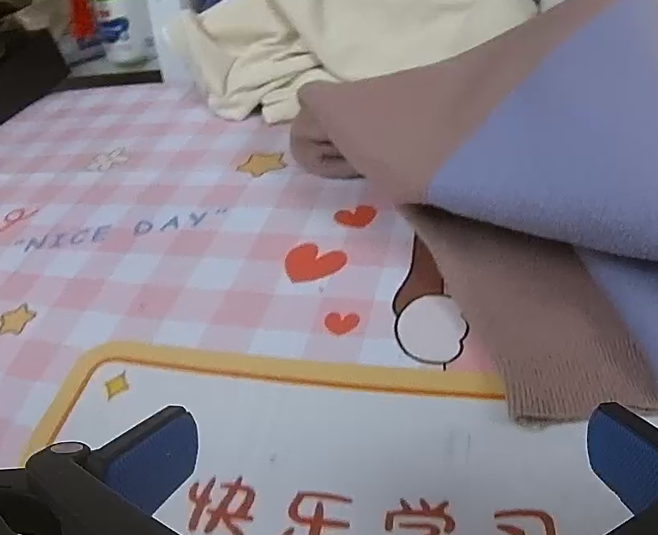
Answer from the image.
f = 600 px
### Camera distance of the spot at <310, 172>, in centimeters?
Somewhere near 39.6 cm.

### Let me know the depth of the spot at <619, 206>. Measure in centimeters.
About 22.5 cm.

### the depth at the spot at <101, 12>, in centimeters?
The spot at <101, 12> sits about 61.7 cm away.

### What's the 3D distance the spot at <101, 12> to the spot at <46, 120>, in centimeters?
Close to 15.4 cm.

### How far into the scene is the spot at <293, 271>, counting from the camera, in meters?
Its depth is about 0.318 m.

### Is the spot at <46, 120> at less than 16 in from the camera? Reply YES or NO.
NO.

